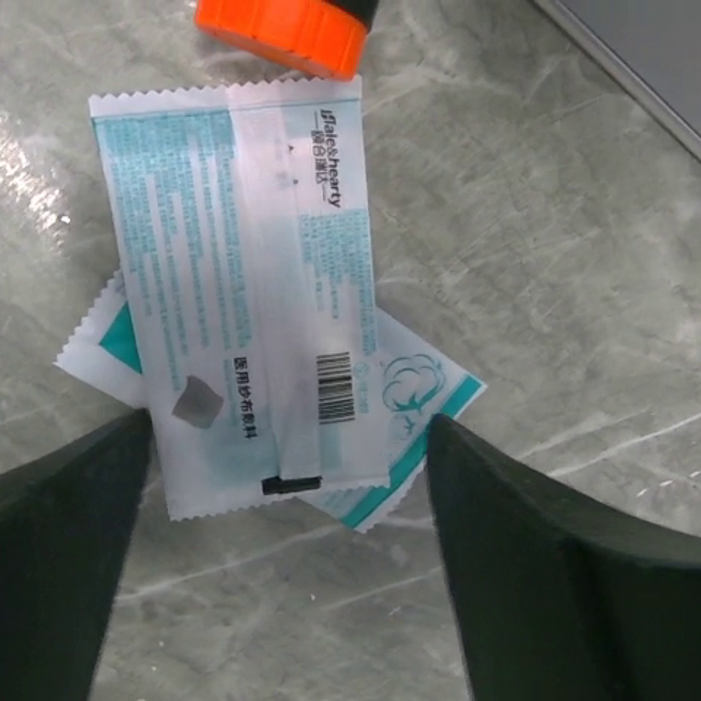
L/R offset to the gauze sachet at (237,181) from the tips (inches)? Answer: 0.4 to the left
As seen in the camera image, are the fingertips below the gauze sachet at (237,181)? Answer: yes
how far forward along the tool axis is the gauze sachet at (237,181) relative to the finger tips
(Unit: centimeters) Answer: 3.5
